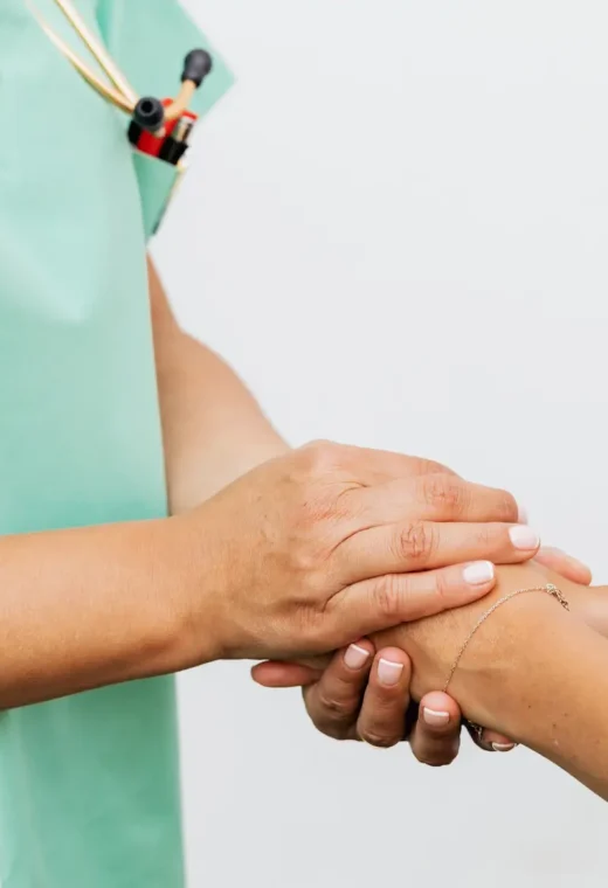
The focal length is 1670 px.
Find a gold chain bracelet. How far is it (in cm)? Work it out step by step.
Location: (491, 610)
Endpoints: (443, 687), (552, 583)
Size in the image = sqrt((552 - 443)^2 + (687 - 583)^2) = 151 px
True size: about 6.9 cm
Distance from the camera = focal length * true size / size in the image = 1670 * 6.9 / 151 = 76.3 cm
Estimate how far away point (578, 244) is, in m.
1.041
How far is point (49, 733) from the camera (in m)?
0.768
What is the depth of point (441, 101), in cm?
103.0
